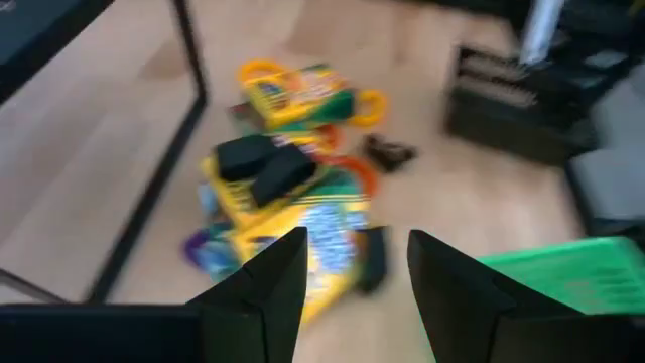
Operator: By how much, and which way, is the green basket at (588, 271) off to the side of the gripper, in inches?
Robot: For the fingers to line up with the green basket at (588, 271), the hand should shift 7.8 in to the right.
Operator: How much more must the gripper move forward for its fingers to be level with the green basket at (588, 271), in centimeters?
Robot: The fingertips would come level with the green basket at (588, 271) after a forward move of 12.2 cm.
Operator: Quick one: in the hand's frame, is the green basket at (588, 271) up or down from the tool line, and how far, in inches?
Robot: The up/down offset of the green basket at (588, 271) from the tool axis, in gripper coordinates, is 3.8 in down.
